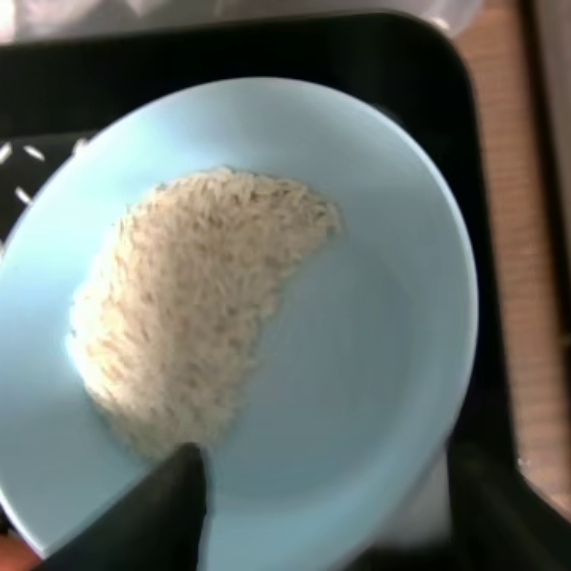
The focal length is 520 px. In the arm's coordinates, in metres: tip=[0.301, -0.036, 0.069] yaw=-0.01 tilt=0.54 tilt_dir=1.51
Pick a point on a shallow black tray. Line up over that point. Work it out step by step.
Shallow black tray: pixel (32, 94)
Going straight down, the gripper lands at: (320, 418)
Error right in the picture ≈ -0.090 m
Error up in the picture ≈ 0.096 m
Picture right, in the arm's axes = (cos(yaw), sin(yaw)) = (cos(-0.01), sin(-0.01)) = (1.000, -0.010)
Picture up, in the arm's axes = (-sin(yaw), cos(yaw)) = (0.010, 1.000)
Move = error right × picture right + error up × picture up = -0.090 × (1.000, -0.010) + 0.096 × (0.010, 1.000) = (-0.089, 0.097) m
Goal = tip + move = (0.301, -0.036) + (-0.089, 0.097) = (0.212, 0.061) m
Distance to move = √((-0.089)² + 0.097²) = 0.132 m
Already lined up (within 0.02 m)? 0.132 ≥ 0.02, so no
